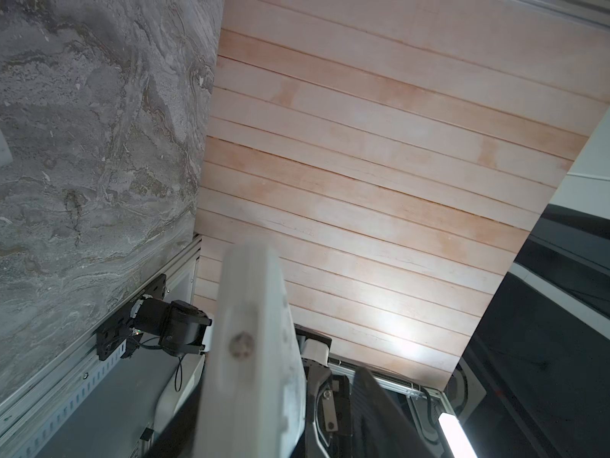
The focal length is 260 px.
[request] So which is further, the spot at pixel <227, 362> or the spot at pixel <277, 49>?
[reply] the spot at pixel <277, 49>
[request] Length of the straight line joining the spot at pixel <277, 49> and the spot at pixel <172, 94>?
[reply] approximately 322 millimetres
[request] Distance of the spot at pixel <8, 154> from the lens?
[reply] approximately 195 millimetres
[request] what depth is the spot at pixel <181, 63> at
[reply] approximately 453 millimetres
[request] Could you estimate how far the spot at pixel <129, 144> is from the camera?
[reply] approximately 369 millimetres
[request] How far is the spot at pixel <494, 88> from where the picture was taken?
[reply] approximately 664 millimetres
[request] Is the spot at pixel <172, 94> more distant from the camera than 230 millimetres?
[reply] yes
